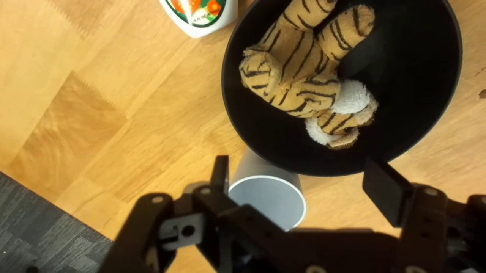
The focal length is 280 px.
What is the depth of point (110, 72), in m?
0.30
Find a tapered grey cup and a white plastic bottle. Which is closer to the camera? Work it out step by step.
Tapered grey cup: pixel (265, 201), depth ≈ 30.1 cm
White plastic bottle: pixel (201, 14), depth ≈ 21.7 cm
Depths: 21.7 < 30.1
Closer to the camera: white plastic bottle
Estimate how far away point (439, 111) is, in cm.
21.1
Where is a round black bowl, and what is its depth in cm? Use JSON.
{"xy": [410, 125], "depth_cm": 23.4}
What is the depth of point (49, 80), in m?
0.32
